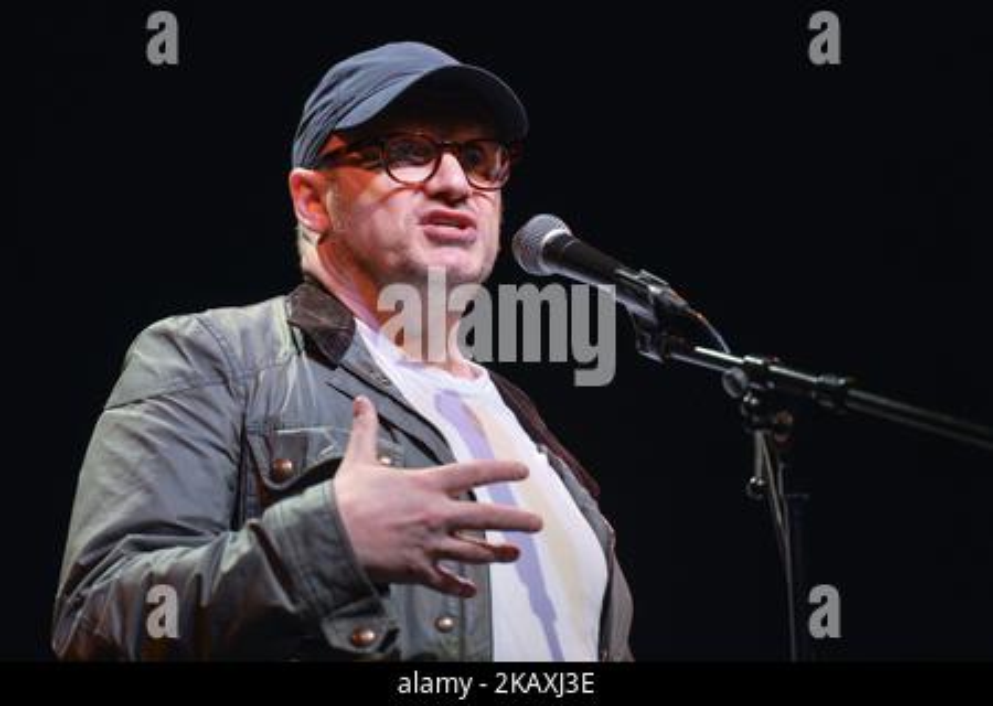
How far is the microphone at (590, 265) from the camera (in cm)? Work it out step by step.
Edge pixels: (529, 219), (695, 319)
Real size across the view ≈ 13.3 cm
Size in the image = √((695 − 529)² + (319 − 219)²) = 194 px
Focal length ≈ 3240 px
Depth = focal length × real size / size in the image = 3240 × 13.3 / 194 = 222.1 cm
